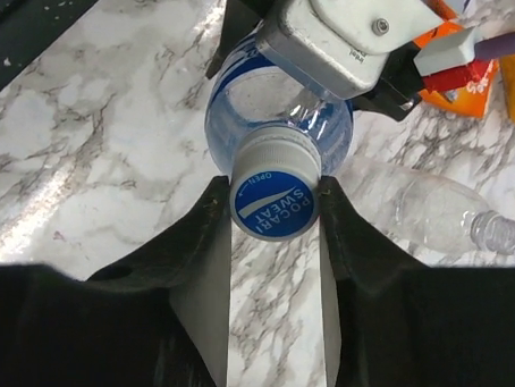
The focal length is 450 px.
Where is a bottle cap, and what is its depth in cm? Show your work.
Pixel: (277, 163)
Edges: (271, 239), (279, 126)
Size in pixels = sqrt((279 - 271)^2 + (239 - 126)^2) = 113 px
True size: about 3.6 cm
Distance from the camera = focal length * true size / size in pixels = 450 * 3.6 / 113 = 14.3 cm
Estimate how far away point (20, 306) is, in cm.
3.4
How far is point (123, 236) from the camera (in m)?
0.395
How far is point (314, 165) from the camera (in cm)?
14.2
